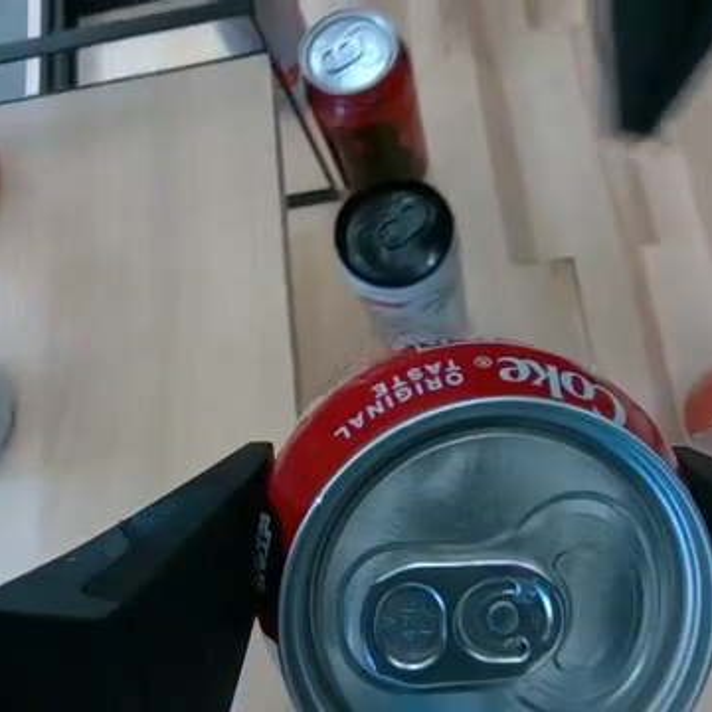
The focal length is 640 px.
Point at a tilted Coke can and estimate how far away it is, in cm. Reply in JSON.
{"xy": [481, 519], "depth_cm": 7.7}
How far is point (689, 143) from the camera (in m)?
0.443
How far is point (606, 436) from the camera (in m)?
0.076
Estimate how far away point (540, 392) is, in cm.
7.7
